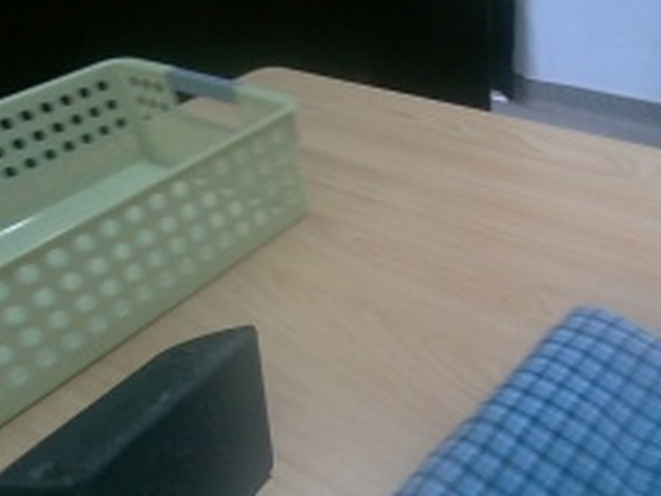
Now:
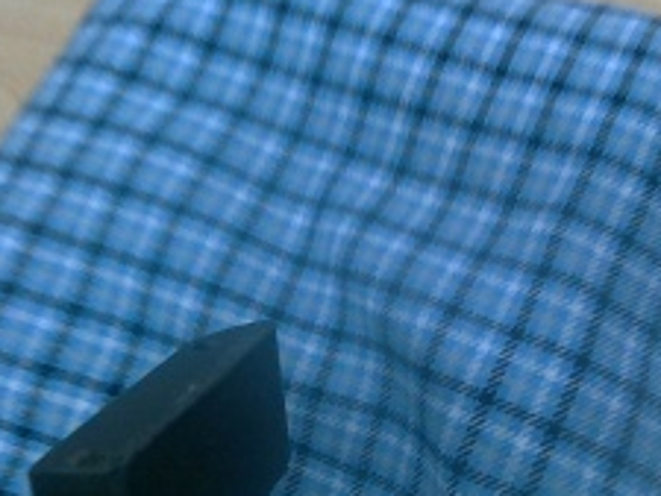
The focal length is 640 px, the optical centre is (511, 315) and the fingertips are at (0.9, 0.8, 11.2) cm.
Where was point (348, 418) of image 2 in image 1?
out of view
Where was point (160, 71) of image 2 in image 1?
[585, 371]
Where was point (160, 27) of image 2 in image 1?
[587, 353]
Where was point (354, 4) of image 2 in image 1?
out of view
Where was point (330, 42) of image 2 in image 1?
[659, 378]
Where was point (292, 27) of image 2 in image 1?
[643, 368]
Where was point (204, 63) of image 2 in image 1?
[603, 371]
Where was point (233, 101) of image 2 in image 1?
[613, 390]
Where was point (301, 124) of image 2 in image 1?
[640, 407]
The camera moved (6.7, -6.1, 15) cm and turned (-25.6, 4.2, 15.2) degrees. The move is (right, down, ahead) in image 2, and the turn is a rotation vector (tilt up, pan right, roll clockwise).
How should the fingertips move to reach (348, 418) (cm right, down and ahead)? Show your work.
Match in image 1: out of view, so can't triangulate
Estimated depth ≈ 10.7 cm
Right of the camera = (x − centre x) × depth / focal length = (348 − 511) × 10.7 / 640 = -2.7 cm
Down from the camera = (y − centre y) × depth / focal length = (418 − 315) × 10.7 / 640 = 1.7 cm
Offset = (right, down, depth) − fingertips = (-2.7, 1.7, 10.7) − (0.9, 0.8, 11.2) = (-3.6, 0.9, -0.5) cm
Between the fingers? maybe
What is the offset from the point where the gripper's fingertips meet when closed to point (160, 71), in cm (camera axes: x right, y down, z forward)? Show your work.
Match in image 1: (585, 371)
Lens distortion: small
Corrected for the turn = (585, 371) rotated by (25.6, -4.2, -15.2) degrees = (514, 61)
Shift in x = 514 − 160 = 354 px
Pixels from centre = 514 − 511 = 3 px
Depth = (focal length × move right − pixels from centre × move ahead) / shift = (640 × 6.7 − 3 × 15) / 354 = (4288 − 45) / 354 = 4243 / 354 = 12.0 cm
Right of the camera = (x − centre x) × depth / focal length = (160 − 511) × 12.0 / 640 = -6.6 cm
Down from the camera = (y − centre y) × depth / focal length = (71 − 315) × 12.0 / 640 = -4.6 cm
Offset = (right, down, depth) − fingertips = (-6.6, -4.6, 12.0) − (0.9, 0.8, 11.2) = (-7.5, -5.4, 0.8) cm
Between the fingers? no
